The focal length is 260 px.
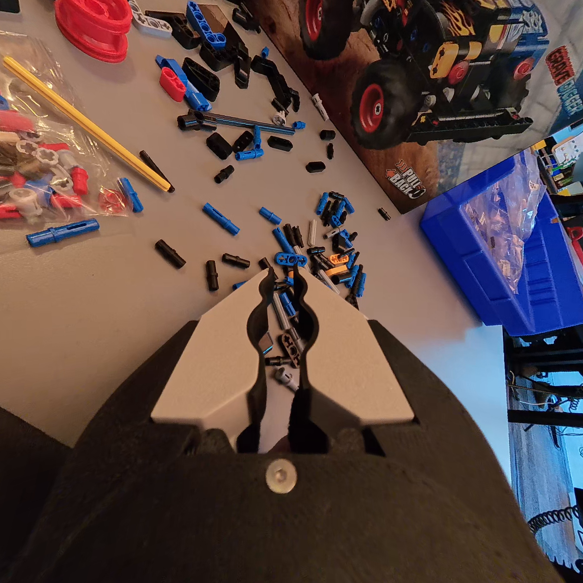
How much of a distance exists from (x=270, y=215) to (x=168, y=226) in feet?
0.219

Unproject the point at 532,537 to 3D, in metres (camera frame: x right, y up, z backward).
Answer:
(0.042, -0.043, -0.046)

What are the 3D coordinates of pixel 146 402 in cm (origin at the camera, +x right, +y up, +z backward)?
(-3.7, -2.8, -6.5)

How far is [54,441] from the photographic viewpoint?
0.277 ft

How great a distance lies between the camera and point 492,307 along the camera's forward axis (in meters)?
0.352

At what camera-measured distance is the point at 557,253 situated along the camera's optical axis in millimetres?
419

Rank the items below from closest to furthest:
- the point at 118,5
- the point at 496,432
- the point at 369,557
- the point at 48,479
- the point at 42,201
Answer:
the point at 369,557 < the point at 48,479 < the point at 42,201 < the point at 118,5 < the point at 496,432

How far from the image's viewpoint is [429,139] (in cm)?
25.5

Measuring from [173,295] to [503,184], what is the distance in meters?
0.374

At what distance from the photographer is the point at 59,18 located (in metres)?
0.124

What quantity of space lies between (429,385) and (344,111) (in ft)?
0.919

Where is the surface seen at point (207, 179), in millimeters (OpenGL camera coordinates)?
(-51, 68, -159)

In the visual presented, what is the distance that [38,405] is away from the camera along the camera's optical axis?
8.7 cm

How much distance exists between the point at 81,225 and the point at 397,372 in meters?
0.132

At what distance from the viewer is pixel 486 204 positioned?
331 mm

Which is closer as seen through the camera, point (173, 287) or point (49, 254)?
point (49, 254)

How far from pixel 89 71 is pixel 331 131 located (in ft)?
0.627

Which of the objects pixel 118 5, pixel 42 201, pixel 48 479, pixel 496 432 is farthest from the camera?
pixel 496 432

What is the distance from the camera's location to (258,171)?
0.188 metres

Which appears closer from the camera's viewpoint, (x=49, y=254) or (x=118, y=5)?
(x=49, y=254)

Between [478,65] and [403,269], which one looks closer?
[478,65]

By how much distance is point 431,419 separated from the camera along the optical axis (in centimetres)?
6.4

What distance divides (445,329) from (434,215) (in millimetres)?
135
